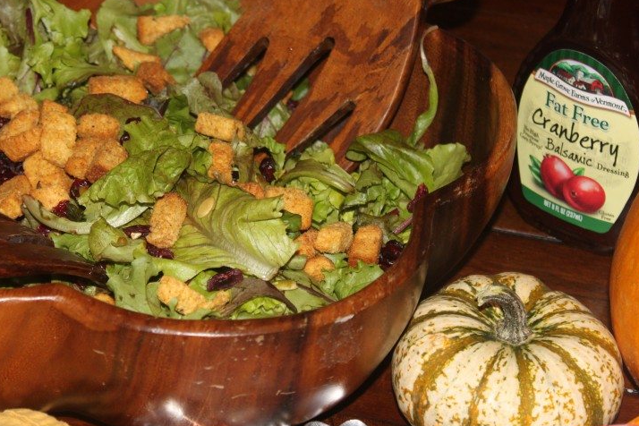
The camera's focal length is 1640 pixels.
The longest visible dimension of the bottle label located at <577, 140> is 3.5 inches.
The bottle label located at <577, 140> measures 2.3 inches across.
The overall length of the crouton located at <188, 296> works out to 1.2 inches.
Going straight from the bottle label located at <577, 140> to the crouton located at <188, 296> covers 8.4 inches.
